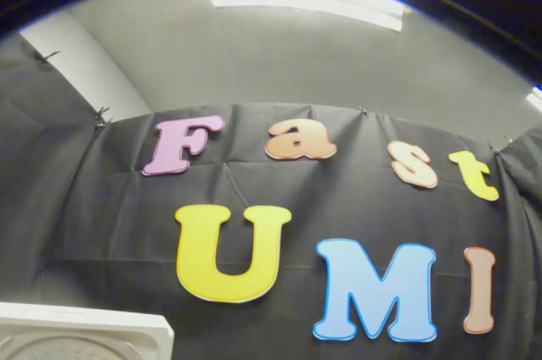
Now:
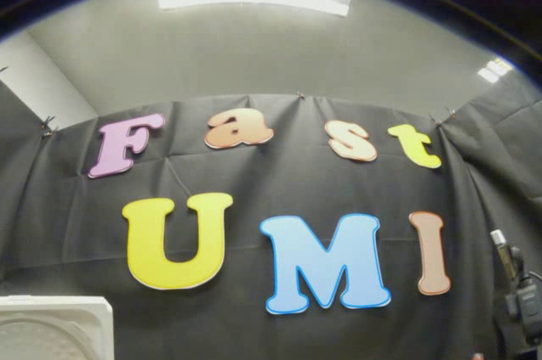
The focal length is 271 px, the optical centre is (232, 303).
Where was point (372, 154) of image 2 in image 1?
[433, 180]
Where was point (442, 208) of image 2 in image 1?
[495, 244]
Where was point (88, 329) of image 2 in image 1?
[143, 352]
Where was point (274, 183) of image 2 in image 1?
[333, 202]
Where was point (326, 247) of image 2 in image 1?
[380, 276]
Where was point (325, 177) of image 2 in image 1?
[385, 200]
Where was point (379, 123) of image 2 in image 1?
[440, 147]
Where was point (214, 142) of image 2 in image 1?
[275, 152]
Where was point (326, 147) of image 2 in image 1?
[388, 169]
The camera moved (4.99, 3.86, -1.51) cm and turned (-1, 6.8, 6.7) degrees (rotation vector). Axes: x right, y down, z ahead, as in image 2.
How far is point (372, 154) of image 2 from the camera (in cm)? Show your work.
In image 1: (433, 180)
Lens distortion: too large to triangulate
Depth ~ 75.4 cm
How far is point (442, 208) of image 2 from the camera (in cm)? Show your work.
In image 1: (495, 244)
Lens distortion: too large to triangulate
Depth ~ 69.9 cm
